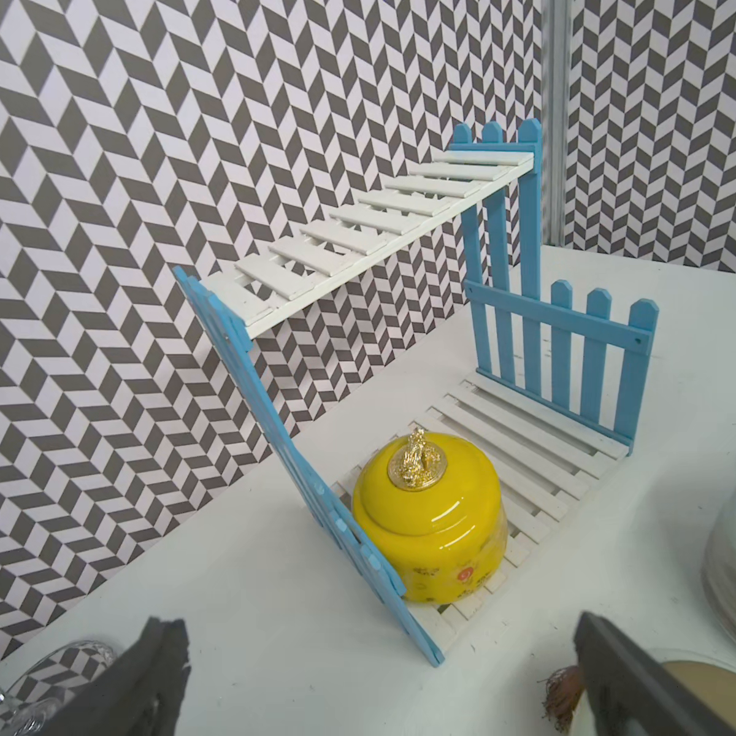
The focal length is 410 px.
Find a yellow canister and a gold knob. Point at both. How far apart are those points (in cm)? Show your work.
Yellow canister: pixel (429, 509), depth ≈ 32.7 cm
Gold knob: pixel (416, 466), depth ≈ 33.8 cm
Difference across the image ≈ 3.1 cm
Depth difference = 33.8 - 32.7 = 1.1 cm
Total distance = √(difference across the image² + depth difference²) = √(3.1² + 1.1²) = 3.3 cm
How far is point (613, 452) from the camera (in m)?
0.427
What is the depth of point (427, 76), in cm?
56.1
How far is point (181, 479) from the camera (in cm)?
52.9
